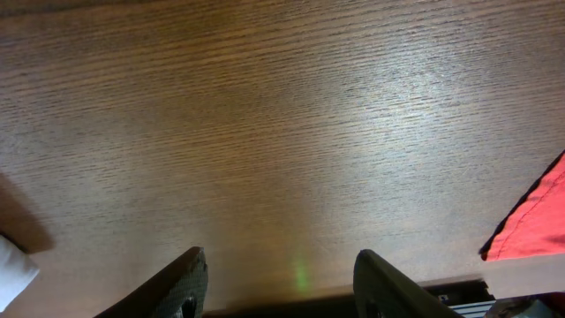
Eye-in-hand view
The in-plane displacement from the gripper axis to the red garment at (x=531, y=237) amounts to 215 mm right and 92 mm down.
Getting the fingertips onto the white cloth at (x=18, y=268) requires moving 193 mm left, 90 mm down and 84 mm forward.
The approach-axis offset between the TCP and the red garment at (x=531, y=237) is 124 mm.
